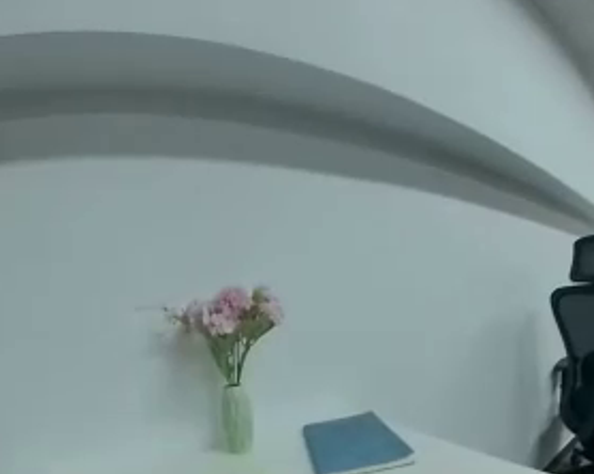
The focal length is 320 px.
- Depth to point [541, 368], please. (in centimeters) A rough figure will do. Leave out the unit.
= 121
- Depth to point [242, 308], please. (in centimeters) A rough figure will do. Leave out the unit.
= 49
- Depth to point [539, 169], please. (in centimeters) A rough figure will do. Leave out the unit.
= 117
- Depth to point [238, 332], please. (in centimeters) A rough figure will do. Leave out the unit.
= 48
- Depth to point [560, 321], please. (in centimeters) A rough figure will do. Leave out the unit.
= 106
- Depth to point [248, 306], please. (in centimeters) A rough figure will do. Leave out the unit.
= 49
